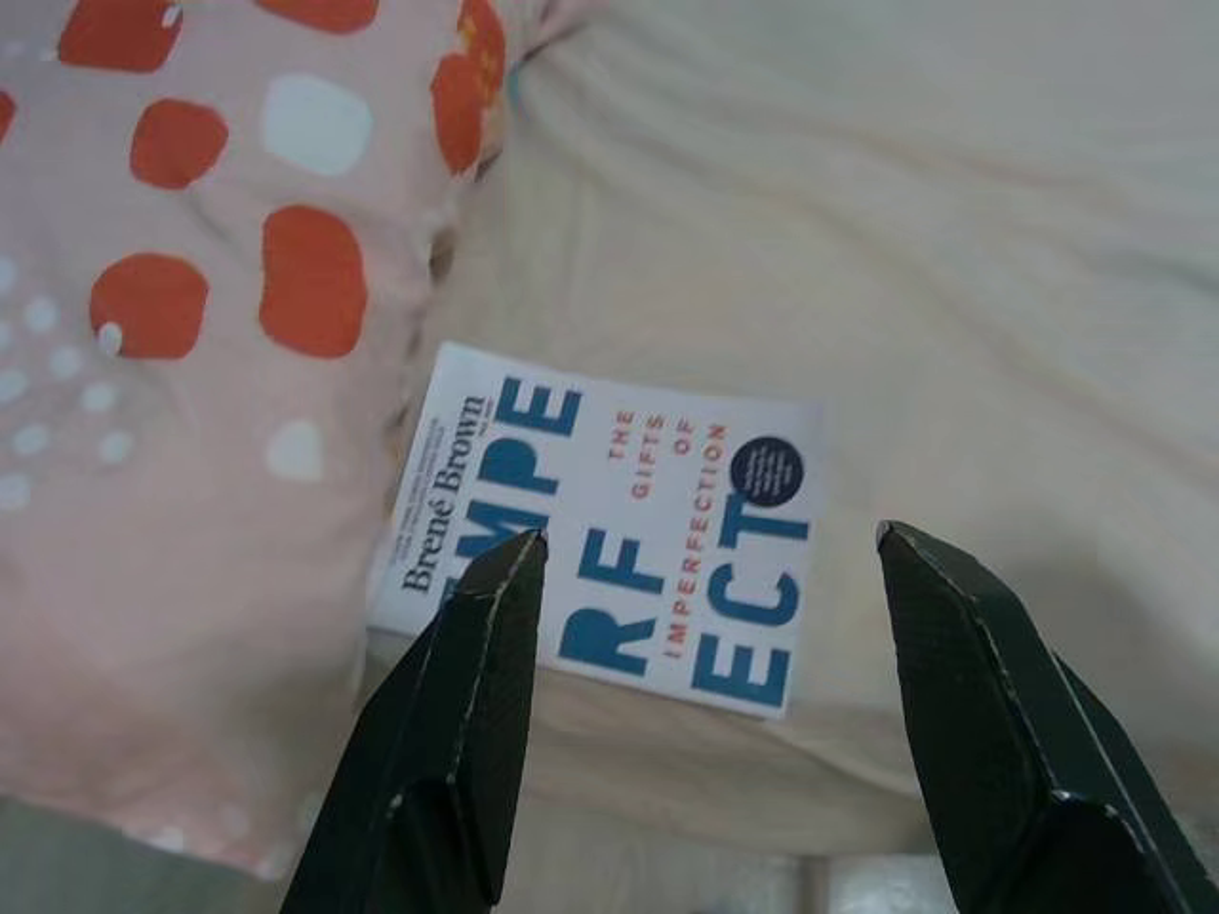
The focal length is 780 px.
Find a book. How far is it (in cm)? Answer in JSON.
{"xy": [675, 503], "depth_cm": 35.1}
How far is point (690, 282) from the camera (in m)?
0.448
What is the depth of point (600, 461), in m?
0.359
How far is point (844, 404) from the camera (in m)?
0.403
